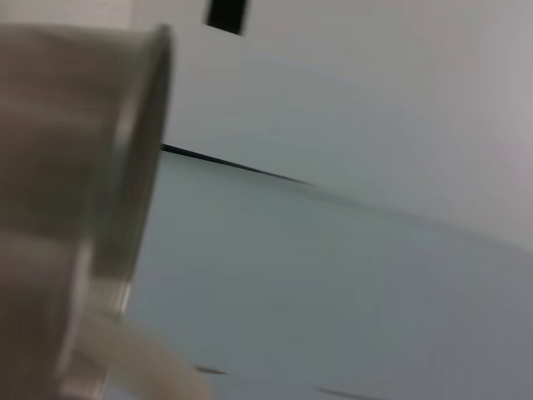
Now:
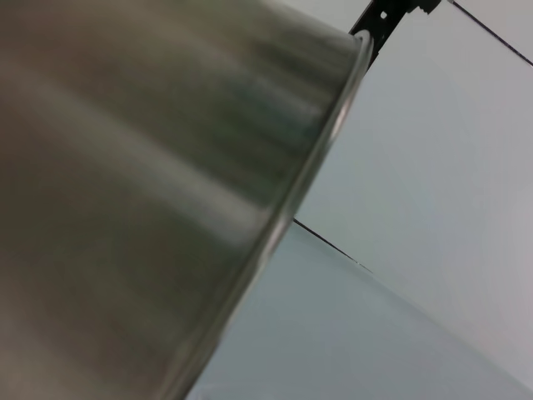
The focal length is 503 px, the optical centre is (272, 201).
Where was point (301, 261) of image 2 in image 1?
[277, 211]
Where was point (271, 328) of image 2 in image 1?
[267, 285]
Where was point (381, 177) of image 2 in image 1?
[327, 105]
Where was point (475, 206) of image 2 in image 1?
[425, 104]
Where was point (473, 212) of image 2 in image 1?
[425, 111]
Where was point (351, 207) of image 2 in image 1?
[309, 144]
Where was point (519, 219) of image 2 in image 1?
[470, 103]
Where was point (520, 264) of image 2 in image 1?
[484, 145]
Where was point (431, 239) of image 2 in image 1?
[394, 149]
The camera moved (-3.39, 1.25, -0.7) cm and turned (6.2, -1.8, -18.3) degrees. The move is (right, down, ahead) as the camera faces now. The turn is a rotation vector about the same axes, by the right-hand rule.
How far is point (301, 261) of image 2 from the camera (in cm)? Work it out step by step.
Match in image 1: (277, 211)
Lens distortion: small
Corrected for the turn = (277, 211) rotated by (-6.2, 1.8, 18.3) degrees = (281, 268)
Parallax in x = 281 − 301 = -20 px
Pixels from centre = 281 − 272 = 9 px
Depth = (focal length × move right − pixels from centre × move ahead) / parallax = (503 × (-3.39) − 9 × (-0.7)) / (-20) = (-1705.17 − (-6.3)) / (-20) = -1698.87 / (-20) = 84.9 cm
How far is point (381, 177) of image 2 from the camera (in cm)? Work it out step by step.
Match in image 1: (327, 105)
Lens distortion: small
Corrected for the turn = (327, 105) rotated by (-6.2, 1.8, 18.3) degrees = (361, 184)
Parallax in x = 361 − 381 = -20 px
Pixels from centre = 361 − 272 = 89 px
Depth = (focal length × move right − pixels from centre × move ahead) / parallax = (503 × (-3.39) − 89 × (-0.7)) / (-20) = (-1705.17 − (-62.3)) / (-20) = -1642.87 / (-20) = 82.1 cm
